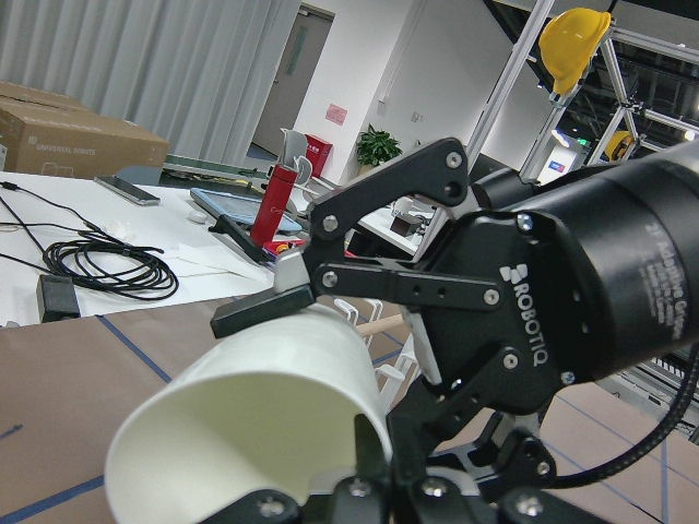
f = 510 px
Determine the left-right offset of the cup at (258, 415) from the fingertips.
49 mm left.

fingertips to the cup at (258, 415), forward component along the gripper's axis only?
Around 36 mm.

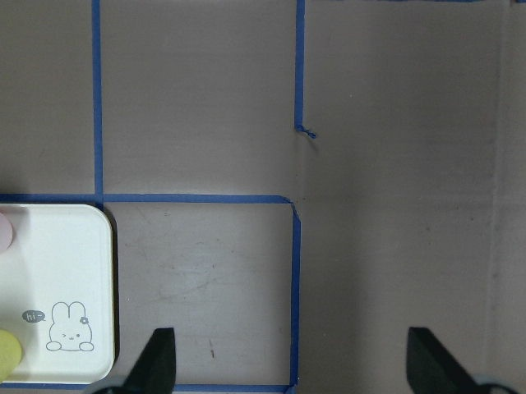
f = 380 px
Determine the left-right offset of the pink cup at (6, 230) from the fingertips.
321 mm left.

fingertips to the pink cup at (6, 230), forward component along the gripper's axis only?
Around 287 mm.

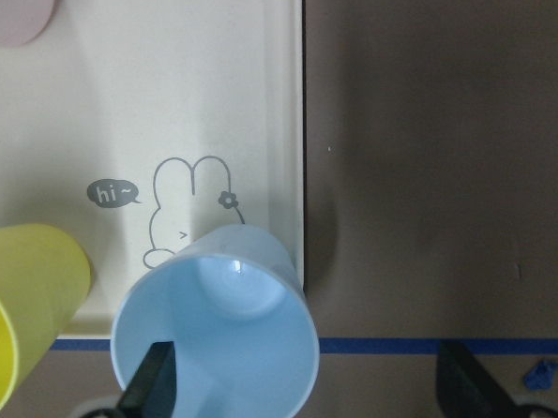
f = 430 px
Determine the left-right offset of the light blue cup at (228, 300) from the fingertips.
41 mm left.

fingertips to the yellow cup at (32, 268), forward component along the gripper's axis only?
Around 31 mm.

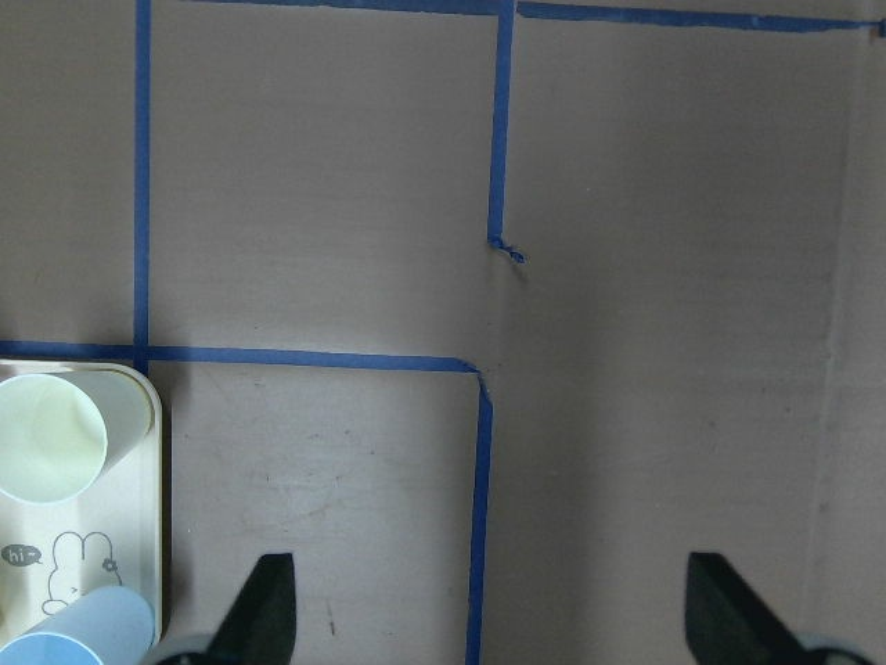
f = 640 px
Determine the left-right offset of the cup at (69, 423) from the fingertips.
278 mm left.

fingertips to the cup at (69, 423), forward component along the gripper's axis only?
Around 284 mm.

